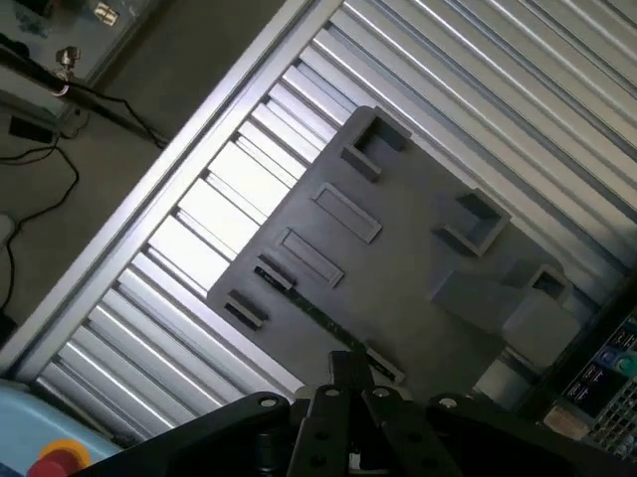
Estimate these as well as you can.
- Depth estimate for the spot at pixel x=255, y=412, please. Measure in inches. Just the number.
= 3.7
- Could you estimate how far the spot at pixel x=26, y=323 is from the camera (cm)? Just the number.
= 32.5
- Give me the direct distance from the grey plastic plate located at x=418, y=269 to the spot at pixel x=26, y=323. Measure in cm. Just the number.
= 32.9
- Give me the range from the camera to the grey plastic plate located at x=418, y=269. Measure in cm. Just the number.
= 31.6
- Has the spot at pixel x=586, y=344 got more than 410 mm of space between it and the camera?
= no
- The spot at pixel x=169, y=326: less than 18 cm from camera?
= no
